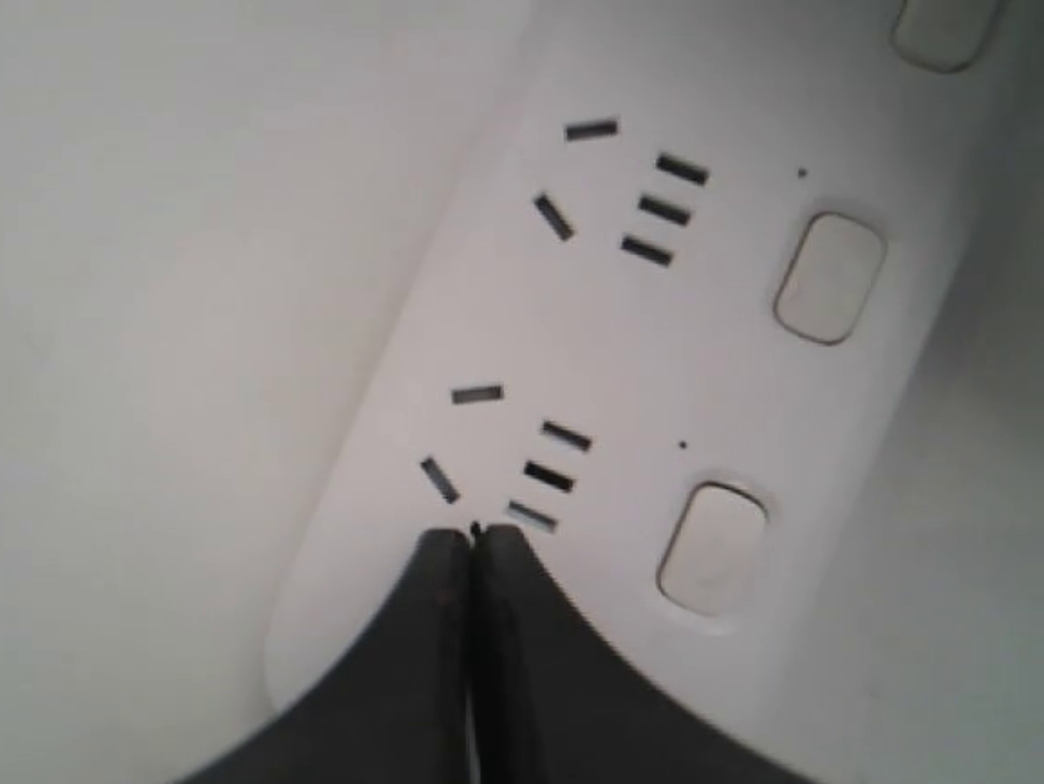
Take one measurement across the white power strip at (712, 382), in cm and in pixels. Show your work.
Real size ≈ 6.7 cm
Opposite edges: (424, 264), (875, 449)
Size in the image = √((875 − 424)² + (449 − 264)²) = 487 px
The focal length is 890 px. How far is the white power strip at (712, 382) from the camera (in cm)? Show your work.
Depth = focal length × real size ÷ size in the image = 890 × 6.7 ÷ 487 = 12.2 cm
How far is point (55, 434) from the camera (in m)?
0.153
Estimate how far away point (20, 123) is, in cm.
15.5
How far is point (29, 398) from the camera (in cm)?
15.4
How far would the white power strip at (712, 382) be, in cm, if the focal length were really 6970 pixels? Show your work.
Depth = focal length × real size ÷ size in the image = 6970 × 6.7 ÷ 487 = 95.9 cm
